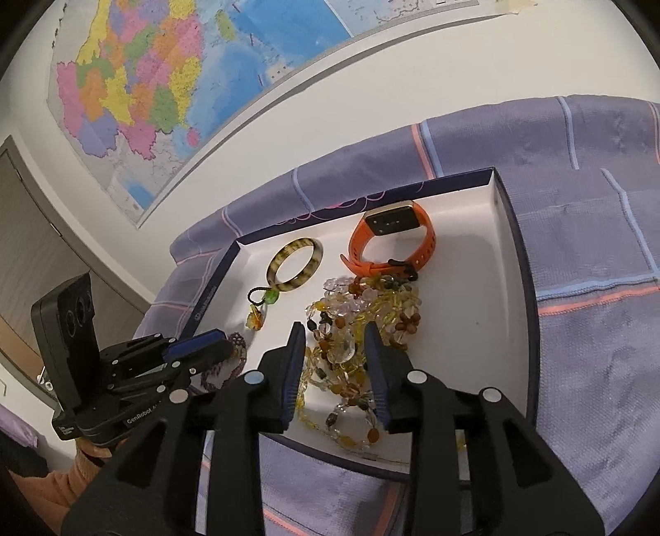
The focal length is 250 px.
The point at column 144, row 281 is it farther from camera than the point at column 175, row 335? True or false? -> true
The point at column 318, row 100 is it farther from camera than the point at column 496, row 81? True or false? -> true
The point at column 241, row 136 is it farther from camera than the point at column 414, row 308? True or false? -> true
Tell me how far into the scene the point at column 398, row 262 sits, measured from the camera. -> about 6.1 in
